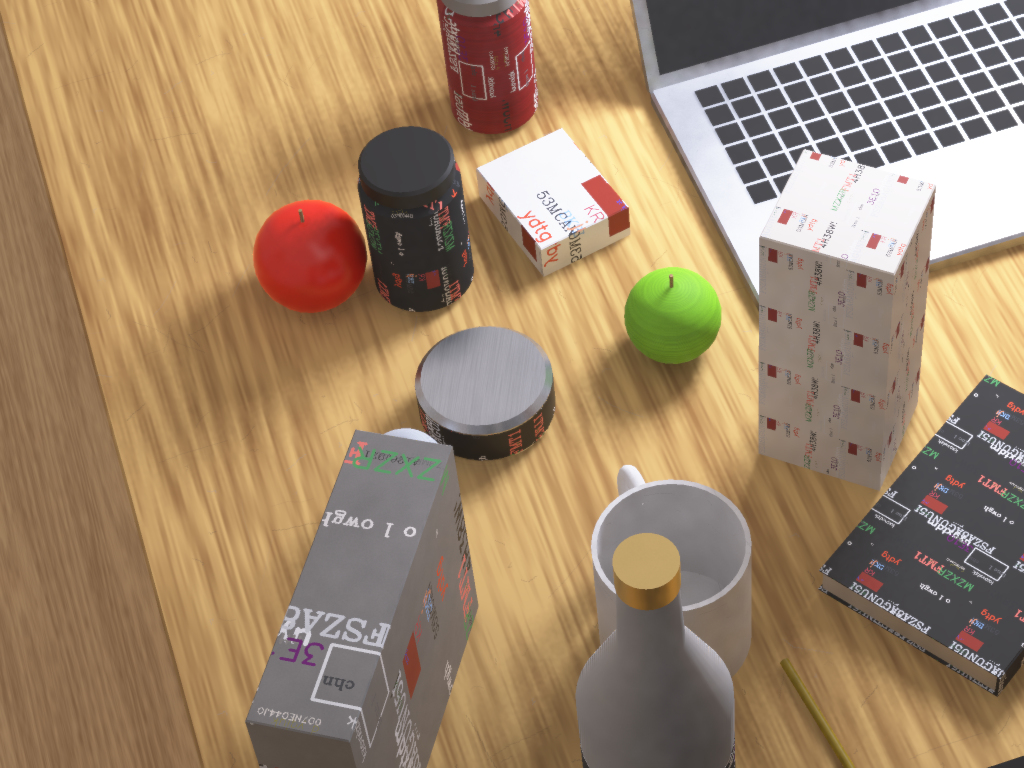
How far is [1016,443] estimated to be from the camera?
144.7cm

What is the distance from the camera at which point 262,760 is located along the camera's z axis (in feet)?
4.064

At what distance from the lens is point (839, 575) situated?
1.399 m

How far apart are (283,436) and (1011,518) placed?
0.447 meters

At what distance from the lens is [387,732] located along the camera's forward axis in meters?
1.267

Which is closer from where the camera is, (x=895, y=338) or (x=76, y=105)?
(x=895, y=338)

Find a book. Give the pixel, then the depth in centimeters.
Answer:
(949,544), 140.6 centimeters

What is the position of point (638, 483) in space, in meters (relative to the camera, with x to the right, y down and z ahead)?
(0.071, 0.056, 1.377)

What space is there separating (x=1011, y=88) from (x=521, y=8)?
0.336 metres

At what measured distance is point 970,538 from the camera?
1.408m

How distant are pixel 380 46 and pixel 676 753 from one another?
2.412 ft

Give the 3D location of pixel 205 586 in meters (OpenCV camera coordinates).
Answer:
(-0.183, 0.121, 1.453)

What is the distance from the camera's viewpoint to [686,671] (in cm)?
112.8

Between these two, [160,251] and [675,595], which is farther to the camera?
[160,251]

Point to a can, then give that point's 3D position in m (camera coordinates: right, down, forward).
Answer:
[485,392], at (-0.016, 0.005, 1.483)

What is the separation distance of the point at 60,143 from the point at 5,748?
29.03 inches

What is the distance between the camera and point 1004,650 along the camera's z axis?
1360 mm

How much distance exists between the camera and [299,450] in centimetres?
151.1
